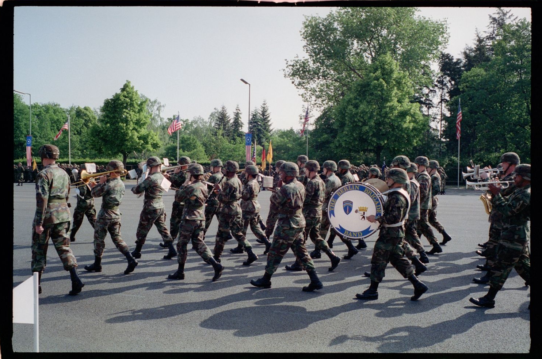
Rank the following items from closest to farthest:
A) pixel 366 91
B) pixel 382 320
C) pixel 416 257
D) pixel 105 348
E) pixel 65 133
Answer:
pixel 105 348 → pixel 382 320 → pixel 416 257 → pixel 366 91 → pixel 65 133

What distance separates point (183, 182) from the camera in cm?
1019

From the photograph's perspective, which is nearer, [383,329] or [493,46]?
[383,329]

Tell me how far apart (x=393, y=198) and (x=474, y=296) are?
2.01 m

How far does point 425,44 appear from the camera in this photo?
38308mm

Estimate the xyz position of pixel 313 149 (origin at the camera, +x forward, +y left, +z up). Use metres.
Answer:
(46.70, -4.85, 3.48)

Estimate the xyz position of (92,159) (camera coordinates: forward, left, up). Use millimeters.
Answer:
(50023, 21942, 2473)

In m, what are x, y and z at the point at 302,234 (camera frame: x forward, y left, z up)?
(6.39, -0.49, -0.87)

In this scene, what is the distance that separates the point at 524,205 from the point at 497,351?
192 centimetres

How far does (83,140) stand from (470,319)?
6075 centimetres

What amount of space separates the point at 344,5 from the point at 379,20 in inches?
1447

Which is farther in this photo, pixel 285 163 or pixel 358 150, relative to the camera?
pixel 358 150

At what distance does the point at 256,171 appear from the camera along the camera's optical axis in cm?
851

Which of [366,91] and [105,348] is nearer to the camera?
[105,348]

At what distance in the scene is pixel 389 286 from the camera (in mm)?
6617

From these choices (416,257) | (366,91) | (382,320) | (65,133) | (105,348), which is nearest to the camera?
(105,348)

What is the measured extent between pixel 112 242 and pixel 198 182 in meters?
4.04

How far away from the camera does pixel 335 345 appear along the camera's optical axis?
14.6ft

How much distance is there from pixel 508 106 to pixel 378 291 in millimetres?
34134

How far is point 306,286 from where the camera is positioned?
6337 mm

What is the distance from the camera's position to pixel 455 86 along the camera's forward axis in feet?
165

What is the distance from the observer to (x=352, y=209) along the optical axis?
670cm

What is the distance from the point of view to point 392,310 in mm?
5483
